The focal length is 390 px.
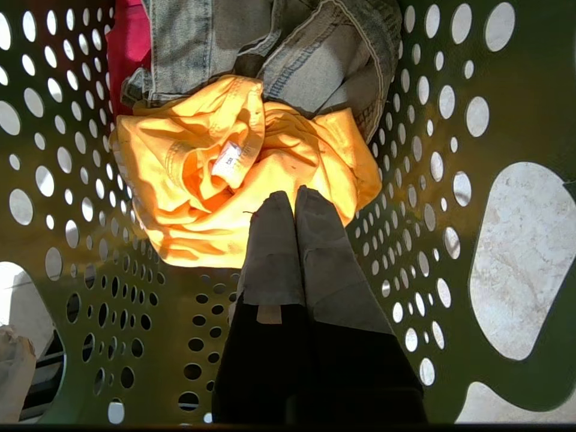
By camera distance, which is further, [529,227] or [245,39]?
[529,227]

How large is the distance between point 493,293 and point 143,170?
615 millimetres

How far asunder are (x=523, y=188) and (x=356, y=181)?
355 mm

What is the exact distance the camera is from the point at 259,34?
0.294 meters

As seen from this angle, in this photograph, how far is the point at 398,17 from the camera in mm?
282

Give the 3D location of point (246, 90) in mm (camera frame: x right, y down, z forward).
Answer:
(-32, -94, 288)

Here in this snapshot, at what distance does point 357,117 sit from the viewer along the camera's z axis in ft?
1.095

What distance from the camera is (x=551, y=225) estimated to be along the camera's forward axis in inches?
23.69

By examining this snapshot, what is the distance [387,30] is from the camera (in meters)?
0.281

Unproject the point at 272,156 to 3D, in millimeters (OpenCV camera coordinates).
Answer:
(-13, -46, 301)

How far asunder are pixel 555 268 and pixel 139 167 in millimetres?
658

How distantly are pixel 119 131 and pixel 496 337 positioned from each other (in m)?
0.726

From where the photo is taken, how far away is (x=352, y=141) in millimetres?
326

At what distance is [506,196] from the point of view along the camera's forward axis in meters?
0.573

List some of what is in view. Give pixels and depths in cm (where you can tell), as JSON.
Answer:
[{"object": "basket", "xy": [534, 90]}, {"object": "yellow garment", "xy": [188, 197], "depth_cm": 29.2}]

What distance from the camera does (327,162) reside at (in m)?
0.324

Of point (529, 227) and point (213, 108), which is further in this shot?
point (529, 227)
